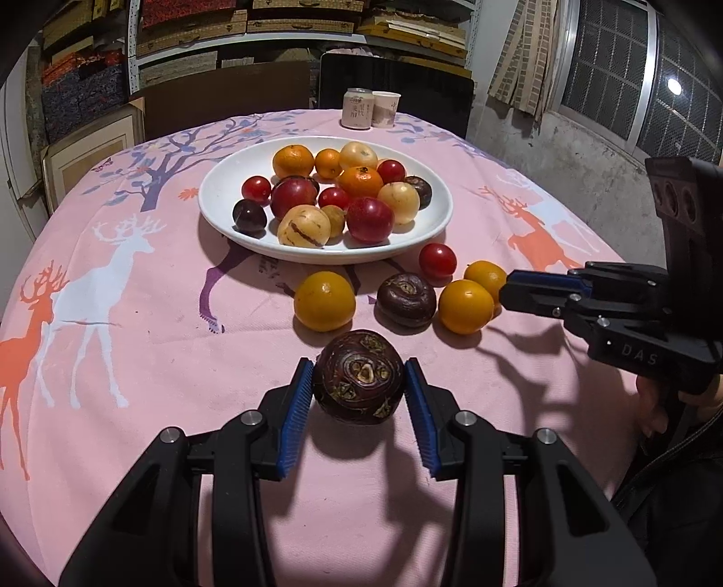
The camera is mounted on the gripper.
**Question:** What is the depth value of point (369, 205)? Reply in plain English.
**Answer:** That's 8.2 inches.

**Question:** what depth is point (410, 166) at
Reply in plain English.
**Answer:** It's roughly 12.5 inches from the lens.

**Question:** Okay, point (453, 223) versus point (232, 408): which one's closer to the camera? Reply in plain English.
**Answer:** Going with point (232, 408).

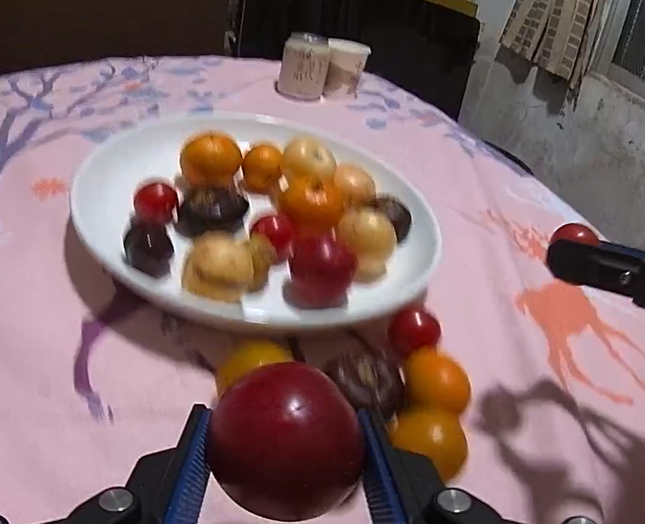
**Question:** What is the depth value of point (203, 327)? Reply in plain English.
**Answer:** That's 9.1 inches.

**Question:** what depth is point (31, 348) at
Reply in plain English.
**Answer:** It's roughly 7.4 inches from the lens.

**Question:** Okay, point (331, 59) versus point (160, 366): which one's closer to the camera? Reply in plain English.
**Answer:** Going with point (160, 366).

